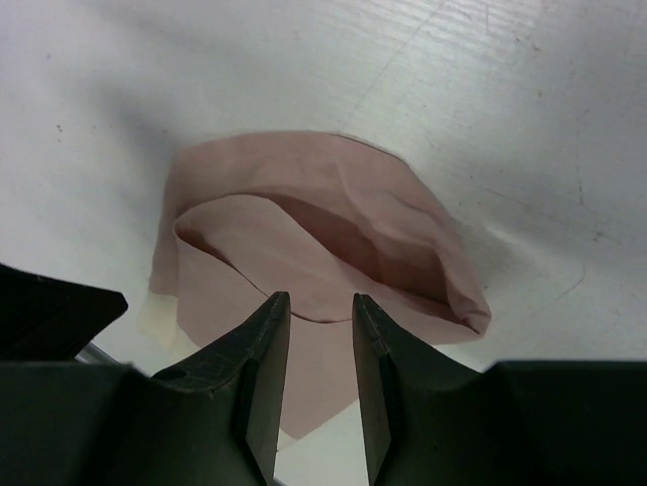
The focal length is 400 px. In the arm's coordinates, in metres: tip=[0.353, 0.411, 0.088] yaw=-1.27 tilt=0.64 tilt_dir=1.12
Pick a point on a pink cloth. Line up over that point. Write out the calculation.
Pink cloth: pixel (317, 217)
Where the gripper would land: (382, 230)
Offset right in the picture ≈ -0.039 m
Offset up in the picture ≈ 0.000 m
Picture right, in the arm's axes = (cos(yaw), sin(yaw)) = (cos(-1.27), sin(-1.27)) = (0.296, -0.955)
Picture up, in the arm's axes = (-sin(yaw), cos(yaw)) = (0.955, 0.296)
Move = offset right × picture right + offset up × picture up = -0.039 × (0.296, -0.955) + 0.000 × (0.955, 0.296) = (-0.012, 0.037) m
Target = tip + move = (0.353, 0.411) + (-0.012, 0.037) = (0.341, 0.448) m
Length of the move = √((-0.012)² + 0.037²) = 0.039 m
Already lined up (within 0.02 m)? 0.039 ≥ 0.02, so no
